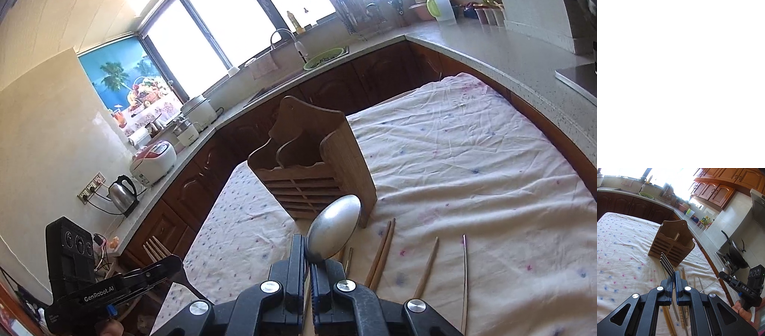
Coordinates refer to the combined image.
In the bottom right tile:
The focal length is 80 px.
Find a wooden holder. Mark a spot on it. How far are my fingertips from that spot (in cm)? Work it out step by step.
Where the fingertips would meet: pixel (672, 273), depth ≈ 13.1 cm
Wooden holder: pixel (673, 244), depth ≈ 28.5 cm
Ahead = object depth - fingertip depth = 28.5 - 13.1 = 15.4 cm
Right of the fingertips ≈ 0.1 cm
Down from the fingertips ≈ -6.5 cm
Straight-line distance = √(ahead² + right² + down²) = √(15.4² + 0.1² + (-6.5)²) = 16.7 cm
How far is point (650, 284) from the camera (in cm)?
23.7
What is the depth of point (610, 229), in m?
0.29
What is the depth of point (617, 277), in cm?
18.6
